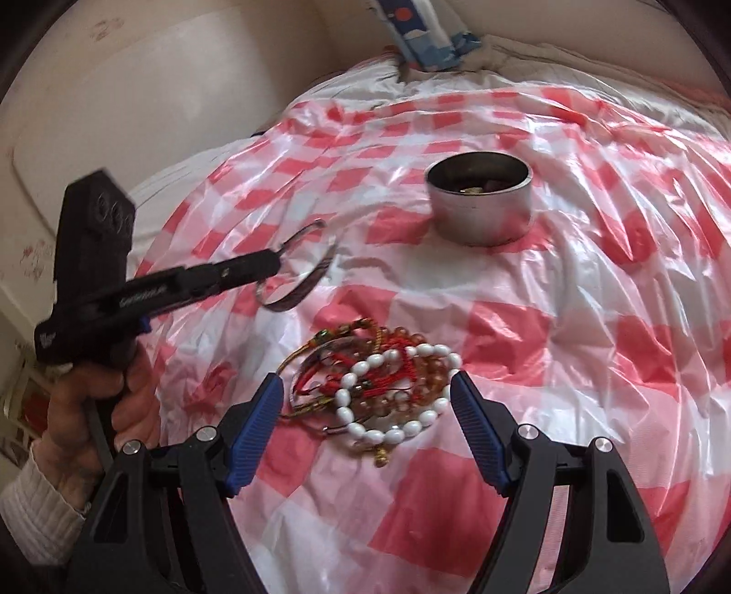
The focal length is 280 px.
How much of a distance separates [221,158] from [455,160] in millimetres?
437

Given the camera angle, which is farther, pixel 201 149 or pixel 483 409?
pixel 201 149

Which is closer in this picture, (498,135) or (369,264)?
(369,264)

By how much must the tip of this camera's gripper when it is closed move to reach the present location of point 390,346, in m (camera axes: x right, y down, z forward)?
(0.013, -0.012, 0.039)

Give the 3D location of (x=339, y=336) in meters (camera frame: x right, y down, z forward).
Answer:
(-0.019, 0.022, 0.196)

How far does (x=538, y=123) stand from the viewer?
30.7cm

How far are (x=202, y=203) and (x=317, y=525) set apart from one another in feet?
1.453

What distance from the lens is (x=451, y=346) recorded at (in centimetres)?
16.9

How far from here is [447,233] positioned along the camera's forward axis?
232mm

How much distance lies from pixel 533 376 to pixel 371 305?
0.123m

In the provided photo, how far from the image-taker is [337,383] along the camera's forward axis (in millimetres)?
158

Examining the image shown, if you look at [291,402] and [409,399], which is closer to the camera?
[409,399]

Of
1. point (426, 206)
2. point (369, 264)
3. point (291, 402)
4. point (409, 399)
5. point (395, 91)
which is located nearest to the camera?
point (409, 399)

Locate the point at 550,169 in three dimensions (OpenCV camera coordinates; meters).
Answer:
(0.195, -0.145, 0.226)

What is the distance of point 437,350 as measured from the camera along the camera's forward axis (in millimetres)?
157

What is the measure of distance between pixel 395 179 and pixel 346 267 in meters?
0.158

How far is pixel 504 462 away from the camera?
0.064 m

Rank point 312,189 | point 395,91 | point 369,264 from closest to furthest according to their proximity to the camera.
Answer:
point 369,264, point 312,189, point 395,91

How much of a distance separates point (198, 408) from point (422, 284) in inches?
8.38

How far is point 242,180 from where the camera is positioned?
16.63 inches

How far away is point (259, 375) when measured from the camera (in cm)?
17.6

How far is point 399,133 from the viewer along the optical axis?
1.521 feet

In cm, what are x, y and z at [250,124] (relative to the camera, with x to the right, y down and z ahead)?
(-40.3, -62.5, 76.1)

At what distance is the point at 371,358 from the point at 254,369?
0.278ft

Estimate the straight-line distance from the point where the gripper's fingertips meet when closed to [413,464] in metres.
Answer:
0.046

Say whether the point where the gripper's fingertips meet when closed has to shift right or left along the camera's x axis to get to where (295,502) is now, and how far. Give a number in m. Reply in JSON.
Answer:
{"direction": "left", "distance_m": 0.039}

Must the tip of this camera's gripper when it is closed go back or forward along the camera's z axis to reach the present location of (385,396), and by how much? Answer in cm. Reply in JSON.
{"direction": "forward", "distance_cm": 1.9}
